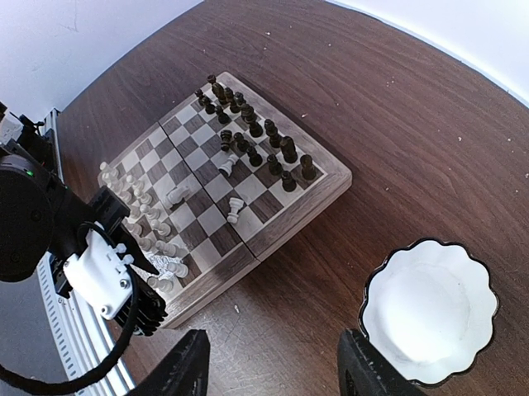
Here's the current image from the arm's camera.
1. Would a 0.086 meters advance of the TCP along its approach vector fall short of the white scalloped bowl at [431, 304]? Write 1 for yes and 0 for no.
1
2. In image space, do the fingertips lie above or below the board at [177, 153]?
Below.
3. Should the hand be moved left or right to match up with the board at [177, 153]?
Left.
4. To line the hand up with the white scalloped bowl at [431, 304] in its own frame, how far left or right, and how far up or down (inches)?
Right 6.5 inches / down 4.4 inches.
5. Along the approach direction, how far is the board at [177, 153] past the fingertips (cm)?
Roughly 31.4 centimeters.
